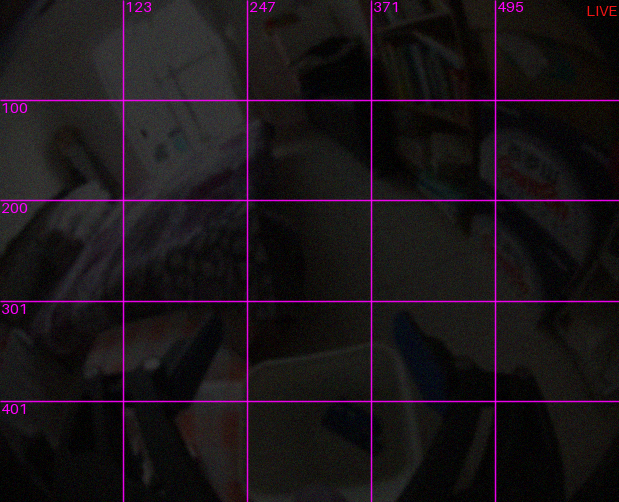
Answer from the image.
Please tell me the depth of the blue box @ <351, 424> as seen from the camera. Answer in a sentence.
In camera coordinates, the blue box @ <351, 424> has a depth of 38.0 cm.
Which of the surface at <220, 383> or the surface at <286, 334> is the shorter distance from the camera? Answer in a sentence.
Of the two, the surface at <220, 383> and the surface at <286, 334>, the one nearest the camera is the surface at <220, 383>.
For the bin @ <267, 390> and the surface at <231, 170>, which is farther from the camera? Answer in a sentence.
Between the bin @ <267, 390> and the surface at <231, 170>, the one lying at greater depth is the surface at <231, 170>.
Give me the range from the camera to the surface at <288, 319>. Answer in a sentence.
Along the camera's viewing axis, the surface at <288, 319> is 65.5 cm out.
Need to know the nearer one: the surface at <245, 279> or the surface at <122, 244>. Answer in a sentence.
In the depth comparison of the surface at <245, 279> and the surface at <122, 244>, the closer one is the surface at <245, 279>.
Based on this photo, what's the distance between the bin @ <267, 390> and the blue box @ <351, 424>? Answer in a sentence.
Taking depth into account, the bin @ <267, 390> and the blue box @ <351, 424> are 20.3 cm apart.
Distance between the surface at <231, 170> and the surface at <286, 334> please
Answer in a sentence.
The surface at <231, 170> and the surface at <286, 334> sit about 52.7 cm from each other.
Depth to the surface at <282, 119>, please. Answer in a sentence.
The camera sees the surface at <282, 119> at a depth of 208.0 cm.
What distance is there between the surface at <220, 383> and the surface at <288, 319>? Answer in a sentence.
The distance separating the surface at <220, 383> and the surface at <288, 319> is roughly 33.9 cm.
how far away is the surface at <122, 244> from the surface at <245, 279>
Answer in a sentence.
Taking depth into account, the surface at <245, 279> and the surface at <122, 244> are 54.8 cm apart.
